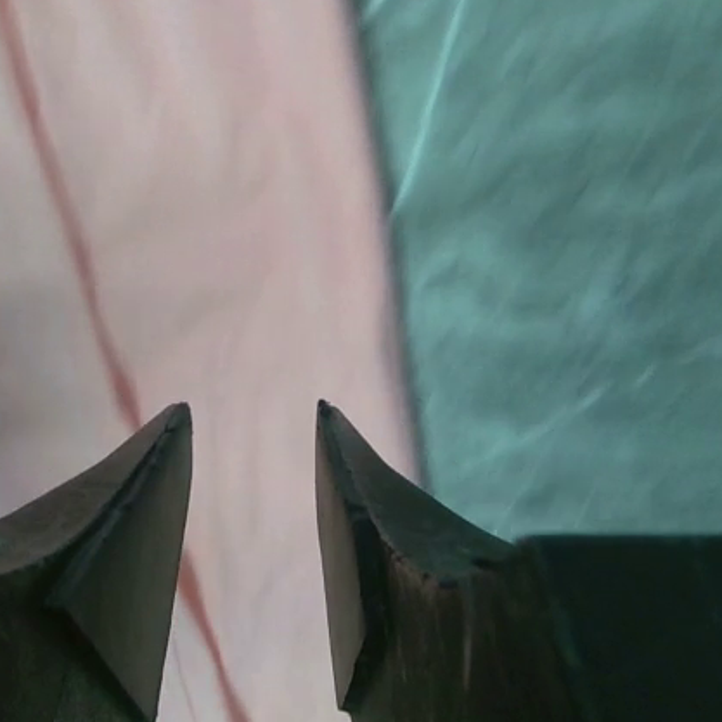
[request] How far away is the pink cloth at 106,120 from the hand's fingertips?
(1) 156 mm
(2) 82 mm
(3) 23 mm
(4) 43 mm
[reply] (1)
